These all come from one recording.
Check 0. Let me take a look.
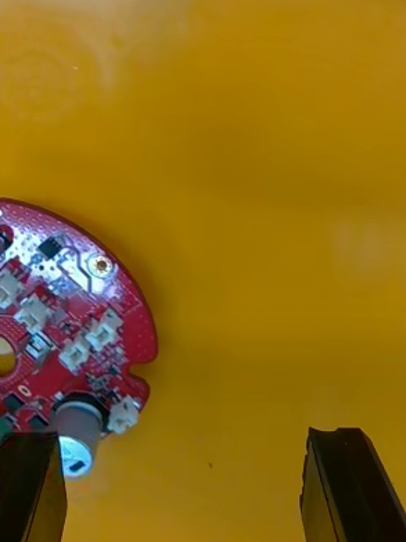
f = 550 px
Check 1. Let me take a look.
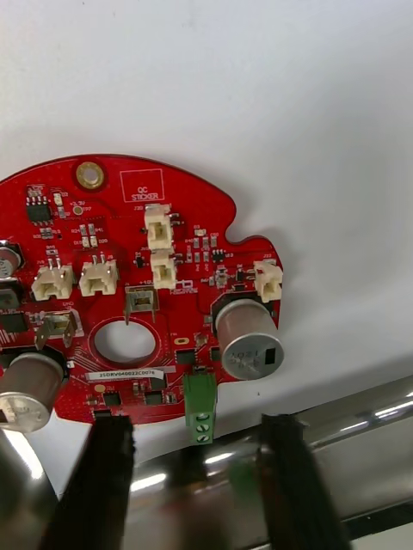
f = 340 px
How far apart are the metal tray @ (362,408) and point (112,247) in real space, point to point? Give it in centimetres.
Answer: 10.2
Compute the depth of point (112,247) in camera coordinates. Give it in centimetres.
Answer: 8.4
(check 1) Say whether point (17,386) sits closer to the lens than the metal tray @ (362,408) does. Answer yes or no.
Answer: Yes.
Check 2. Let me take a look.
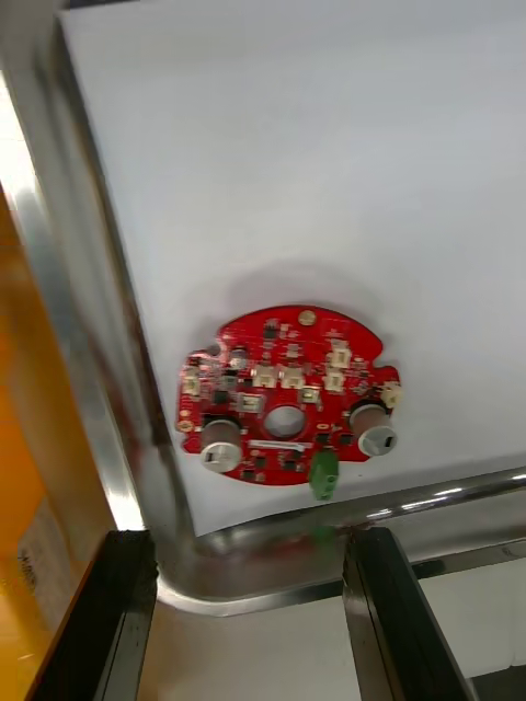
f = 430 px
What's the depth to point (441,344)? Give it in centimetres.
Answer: 18.6
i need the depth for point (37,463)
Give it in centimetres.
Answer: 18.7
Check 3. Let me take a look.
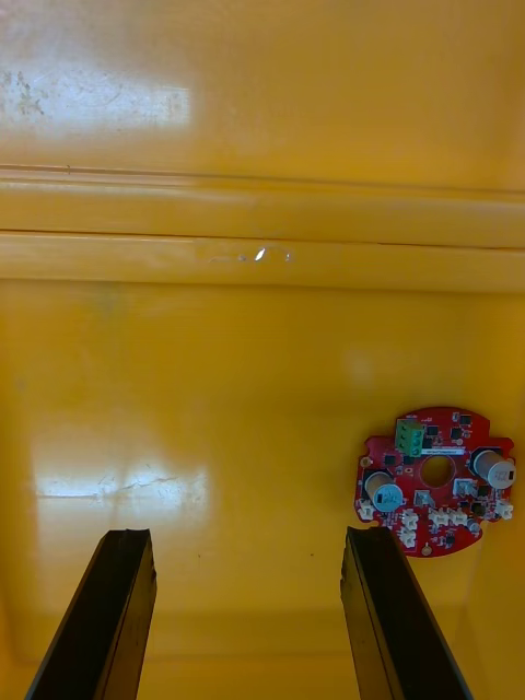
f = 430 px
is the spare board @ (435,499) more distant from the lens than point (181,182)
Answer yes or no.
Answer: Yes.
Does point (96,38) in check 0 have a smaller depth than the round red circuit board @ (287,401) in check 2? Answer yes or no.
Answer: Yes.
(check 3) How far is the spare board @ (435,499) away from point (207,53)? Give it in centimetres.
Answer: 25.1
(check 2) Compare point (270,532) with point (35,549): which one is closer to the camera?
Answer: point (35,549)
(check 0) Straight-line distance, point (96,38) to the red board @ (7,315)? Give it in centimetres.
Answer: 8.4
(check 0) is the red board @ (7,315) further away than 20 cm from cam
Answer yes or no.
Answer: No.
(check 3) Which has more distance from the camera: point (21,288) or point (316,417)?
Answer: point (316,417)
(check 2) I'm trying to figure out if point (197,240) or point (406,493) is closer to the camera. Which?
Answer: point (197,240)
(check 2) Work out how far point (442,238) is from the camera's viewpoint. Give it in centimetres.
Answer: 17.1
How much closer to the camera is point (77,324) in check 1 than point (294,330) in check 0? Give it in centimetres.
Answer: 9.0
